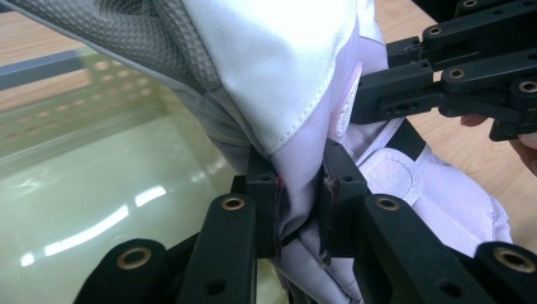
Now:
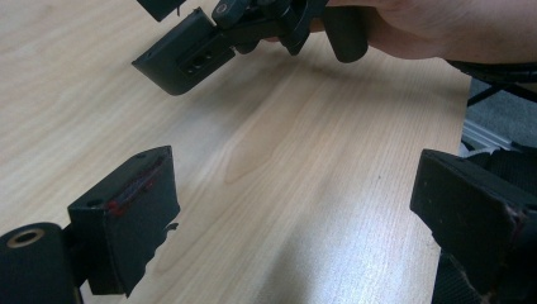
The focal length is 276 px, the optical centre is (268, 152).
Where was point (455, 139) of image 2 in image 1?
out of view
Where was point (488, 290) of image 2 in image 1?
on the gripper
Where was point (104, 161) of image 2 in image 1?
hidden
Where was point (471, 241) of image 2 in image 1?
on the gripper
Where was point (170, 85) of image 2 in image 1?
moved
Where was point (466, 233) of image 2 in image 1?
on the gripper
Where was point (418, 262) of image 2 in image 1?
out of view
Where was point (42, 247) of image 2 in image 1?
on the gripper
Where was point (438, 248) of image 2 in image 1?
out of view
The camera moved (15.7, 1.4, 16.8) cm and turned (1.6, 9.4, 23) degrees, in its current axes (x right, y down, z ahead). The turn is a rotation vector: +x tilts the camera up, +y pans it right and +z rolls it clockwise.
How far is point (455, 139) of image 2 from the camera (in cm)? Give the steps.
In image 1: out of view, so can't triangulate
Estimated depth ≈ 21.2 cm
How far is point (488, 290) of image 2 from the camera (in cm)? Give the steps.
In image 1: it moves with the camera, so can't triangulate
Estimated depth ≈ 6.5 cm
